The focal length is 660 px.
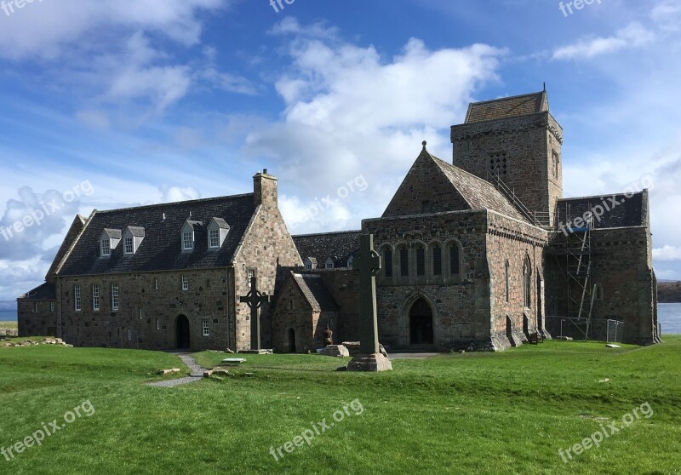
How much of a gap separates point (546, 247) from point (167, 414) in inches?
1457

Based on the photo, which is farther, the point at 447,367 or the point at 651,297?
the point at 651,297

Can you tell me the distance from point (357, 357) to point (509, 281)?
59.2 feet

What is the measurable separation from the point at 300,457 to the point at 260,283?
30.3m

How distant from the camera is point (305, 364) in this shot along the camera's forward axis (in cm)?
2833

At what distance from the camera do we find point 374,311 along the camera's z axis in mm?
25891

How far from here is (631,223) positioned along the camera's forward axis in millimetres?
49656

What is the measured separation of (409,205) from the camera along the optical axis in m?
41.7

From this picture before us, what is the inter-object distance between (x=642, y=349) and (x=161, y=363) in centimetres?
2214

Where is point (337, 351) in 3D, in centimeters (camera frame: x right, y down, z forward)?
(-15, 585, 3416)

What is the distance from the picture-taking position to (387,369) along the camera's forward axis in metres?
25.4

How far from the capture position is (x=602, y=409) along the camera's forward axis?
17.9 m

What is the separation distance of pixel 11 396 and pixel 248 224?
77.0 ft

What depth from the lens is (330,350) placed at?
113ft

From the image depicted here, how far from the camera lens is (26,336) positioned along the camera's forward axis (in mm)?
50094

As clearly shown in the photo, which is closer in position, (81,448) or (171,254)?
(81,448)

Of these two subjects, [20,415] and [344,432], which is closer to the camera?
[344,432]

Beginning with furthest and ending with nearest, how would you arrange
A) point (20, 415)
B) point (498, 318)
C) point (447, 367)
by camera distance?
point (498, 318) → point (447, 367) → point (20, 415)

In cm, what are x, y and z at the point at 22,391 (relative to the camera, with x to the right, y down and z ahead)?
(-1136, 549, 2370)

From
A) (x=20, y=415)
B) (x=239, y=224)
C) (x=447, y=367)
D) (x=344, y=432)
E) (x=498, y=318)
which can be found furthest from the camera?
(x=239, y=224)

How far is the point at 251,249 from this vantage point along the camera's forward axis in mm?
44062

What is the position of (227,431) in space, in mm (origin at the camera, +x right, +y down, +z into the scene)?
(-2782, 4776, 16359)

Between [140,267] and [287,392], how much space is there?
28.3m
